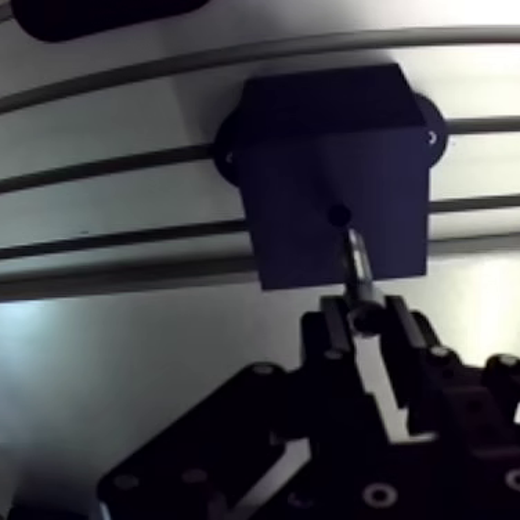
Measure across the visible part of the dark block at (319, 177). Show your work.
Actual size ≈ 7.6 cm
Endpoints: (236, 186), (431, 166)
Size in pixels = sqrt((431 - 236)^2 + (186 - 166)^2) = 196 px
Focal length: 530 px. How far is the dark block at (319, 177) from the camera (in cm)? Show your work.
Depth = focal length * actual size / size in pixels = 530 * 7.6 / 196 = 20.6 cm
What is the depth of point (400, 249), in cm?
22.1
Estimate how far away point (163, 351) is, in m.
0.37
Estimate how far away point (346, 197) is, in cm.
20.6
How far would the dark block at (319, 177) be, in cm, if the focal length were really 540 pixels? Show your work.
Depth = focal length * actual size / size in pixels = 540 * 7.6 / 196 = 20.9 cm
